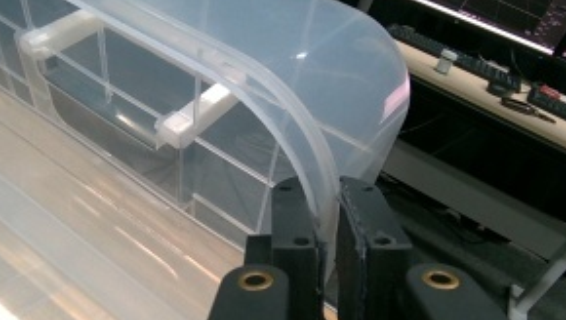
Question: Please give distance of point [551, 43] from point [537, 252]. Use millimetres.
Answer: Somewhere around 708 mm.

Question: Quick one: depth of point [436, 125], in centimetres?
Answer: Close to 174.7 cm.

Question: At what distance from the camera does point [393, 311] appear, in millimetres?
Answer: 80 mm or so.

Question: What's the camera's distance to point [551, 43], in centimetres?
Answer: Estimated at 130.6 cm.

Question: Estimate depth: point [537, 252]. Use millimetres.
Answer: Roughly 1467 mm.

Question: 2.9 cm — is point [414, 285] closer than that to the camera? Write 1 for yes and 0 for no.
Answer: 0

